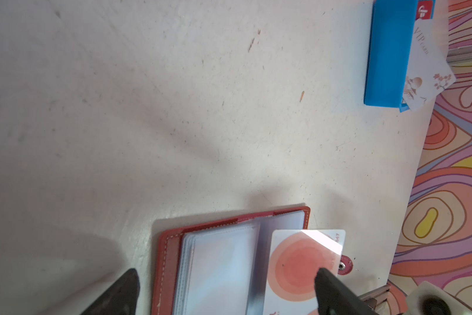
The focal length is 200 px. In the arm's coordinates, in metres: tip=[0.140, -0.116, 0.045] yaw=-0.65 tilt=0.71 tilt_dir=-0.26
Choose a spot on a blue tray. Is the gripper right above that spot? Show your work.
Blue tray: pixel (387, 56)
Where the gripper would land: (195, 253)
Offset right in the picture ≈ 0.252 m
Offset up in the picture ≈ 0.140 m
Picture right, in the arm's axes = (cos(yaw), sin(yaw)) = (cos(-0.65), sin(-0.65)) = (0.796, -0.605)
Picture up, in the arm's axes = (-sin(yaw), cos(yaw)) = (0.605, 0.796)
Move = offset right × picture right + offset up × picture up = 0.252 × (0.796, -0.605) + 0.140 × (0.605, 0.796) = (0.285, -0.041) m
New position = tip + move = (0.140, -0.116) + (0.285, -0.041) = (0.425, -0.157) m
Length of the move = √(0.285² + (-0.041)²) = 0.288 m
Lined up (within 0.02 m)? 0.288 ≥ 0.02, so no
